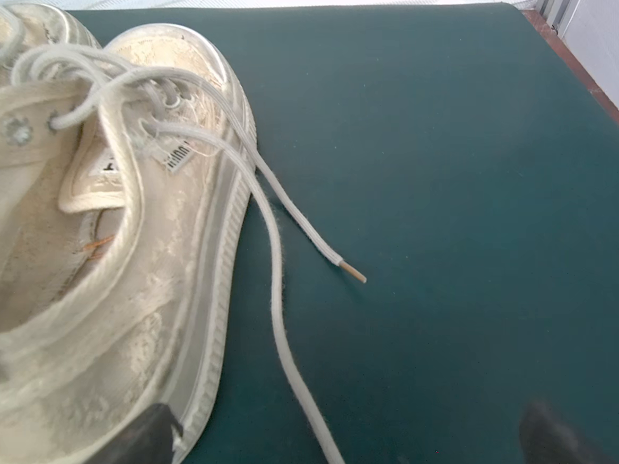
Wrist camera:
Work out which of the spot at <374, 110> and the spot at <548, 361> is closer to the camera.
Pretty sure it's the spot at <548, 361>.
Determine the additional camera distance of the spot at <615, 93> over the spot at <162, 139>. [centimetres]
It's 14.9 cm farther away.
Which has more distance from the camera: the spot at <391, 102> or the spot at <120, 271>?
It would be the spot at <391, 102>.
